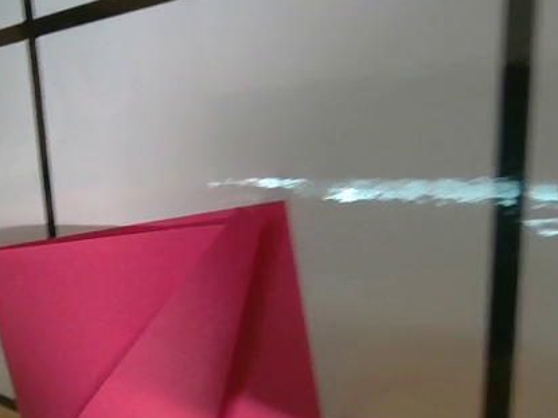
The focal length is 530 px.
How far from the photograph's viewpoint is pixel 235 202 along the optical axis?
0.317 ft

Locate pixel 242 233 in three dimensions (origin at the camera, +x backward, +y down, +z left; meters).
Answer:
(-0.096, 0.004, 0.007)

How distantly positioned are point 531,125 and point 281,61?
0.039 metres

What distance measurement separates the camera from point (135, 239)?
109 millimetres

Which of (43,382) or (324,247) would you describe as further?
(43,382)

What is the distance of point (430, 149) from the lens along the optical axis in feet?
0.259

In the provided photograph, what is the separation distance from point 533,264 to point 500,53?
0.028 metres

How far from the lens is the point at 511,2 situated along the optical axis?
7.2 centimetres

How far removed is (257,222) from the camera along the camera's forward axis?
0.310ft

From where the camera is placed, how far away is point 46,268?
126mm

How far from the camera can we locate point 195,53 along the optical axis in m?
0.097

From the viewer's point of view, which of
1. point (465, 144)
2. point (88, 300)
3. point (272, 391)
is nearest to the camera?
point (465, 144)

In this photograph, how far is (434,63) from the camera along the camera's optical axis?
3.05 inches

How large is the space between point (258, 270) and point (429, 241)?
0.100ft

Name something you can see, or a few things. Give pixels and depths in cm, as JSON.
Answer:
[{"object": "paper", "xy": [163, 320], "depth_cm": 10.8}]

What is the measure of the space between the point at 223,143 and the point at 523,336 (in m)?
0.057

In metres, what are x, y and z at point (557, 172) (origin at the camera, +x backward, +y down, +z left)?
(-0.072, -0.004, -0.035)

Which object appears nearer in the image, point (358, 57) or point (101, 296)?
point (358, 57)
